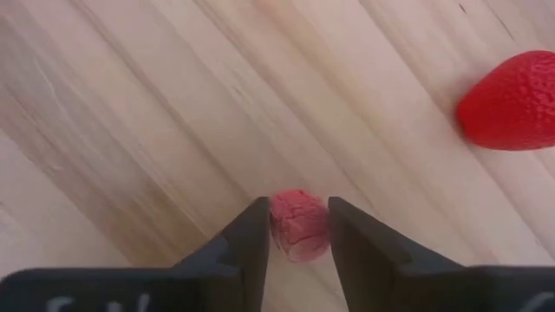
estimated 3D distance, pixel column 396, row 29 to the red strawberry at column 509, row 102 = 5.6 cm.
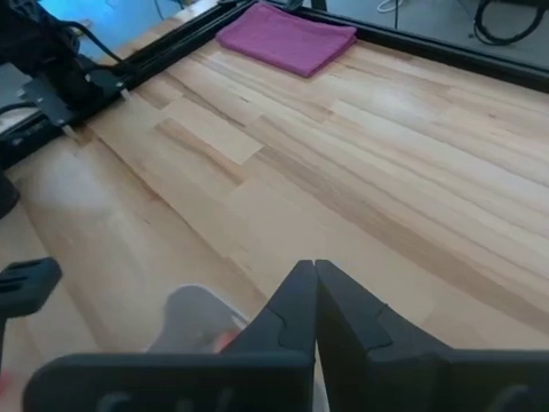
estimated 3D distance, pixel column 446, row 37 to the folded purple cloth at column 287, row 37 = 180.6 cm.
